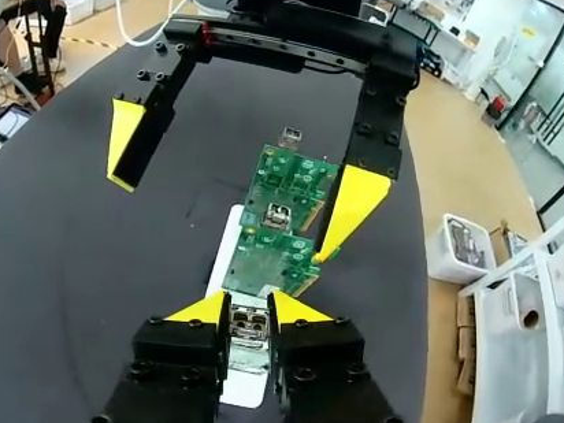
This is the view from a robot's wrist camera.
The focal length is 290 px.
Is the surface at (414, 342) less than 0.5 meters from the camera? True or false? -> true
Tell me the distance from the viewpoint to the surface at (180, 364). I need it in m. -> Estimated at 0.073 meters.
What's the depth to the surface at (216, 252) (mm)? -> The surface at (216, 252) sits about 317 millimeters away.
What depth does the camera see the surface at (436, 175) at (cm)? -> About 184.3 centimeters from the camera.
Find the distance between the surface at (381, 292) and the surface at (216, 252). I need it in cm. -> Approximately 21.2 centimeters.
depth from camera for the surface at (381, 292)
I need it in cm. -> It's 35.0 centimeters away.
